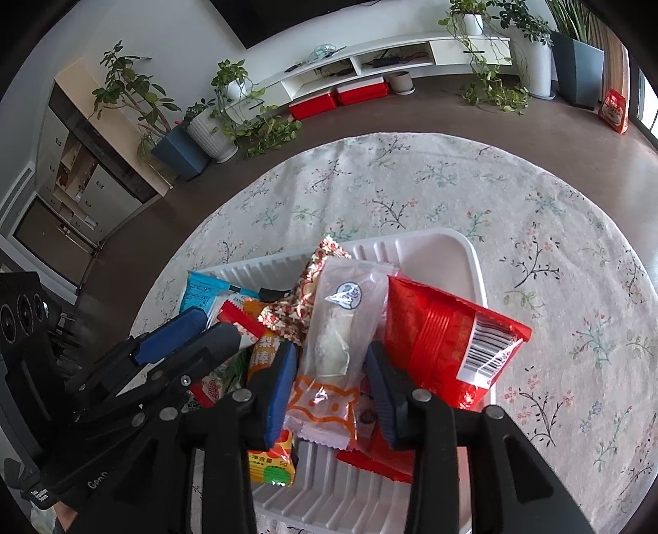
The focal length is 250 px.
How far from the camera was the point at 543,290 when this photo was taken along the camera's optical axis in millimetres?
133

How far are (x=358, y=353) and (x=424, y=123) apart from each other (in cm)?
139.1

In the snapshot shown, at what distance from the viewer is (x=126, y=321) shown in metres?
1.477

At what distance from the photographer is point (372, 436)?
108mm

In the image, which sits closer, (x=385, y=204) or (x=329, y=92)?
(x=385, y=204)

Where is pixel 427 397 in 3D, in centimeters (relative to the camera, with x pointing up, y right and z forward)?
(-3.7, 3.2, 7.4)

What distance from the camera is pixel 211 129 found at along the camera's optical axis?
5.247 ft

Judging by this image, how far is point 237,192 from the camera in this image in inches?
58.78

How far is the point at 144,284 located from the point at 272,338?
6.522 feet

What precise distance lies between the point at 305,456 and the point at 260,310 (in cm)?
10.8

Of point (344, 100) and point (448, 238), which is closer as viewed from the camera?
point (448, 238)

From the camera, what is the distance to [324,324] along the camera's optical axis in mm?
127

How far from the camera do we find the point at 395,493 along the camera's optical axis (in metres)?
0.113

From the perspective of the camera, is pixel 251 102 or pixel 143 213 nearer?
pixel 251 102

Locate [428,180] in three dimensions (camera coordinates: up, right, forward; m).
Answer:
(0.105, 0.099, 0.224)

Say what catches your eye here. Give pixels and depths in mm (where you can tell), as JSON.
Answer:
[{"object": "clear packet", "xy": [336, 349]}, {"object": "floral cloth", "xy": [452, 185], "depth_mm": 209}, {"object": "crumpled red-and-gold wrapper", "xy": [303, 287], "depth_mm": 152}, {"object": "white ribbed tray", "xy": [447, 254], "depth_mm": 155}, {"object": "red bag", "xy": [444, 341], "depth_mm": 100}]

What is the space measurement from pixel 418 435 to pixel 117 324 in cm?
238.9

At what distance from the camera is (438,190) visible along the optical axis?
213 mm
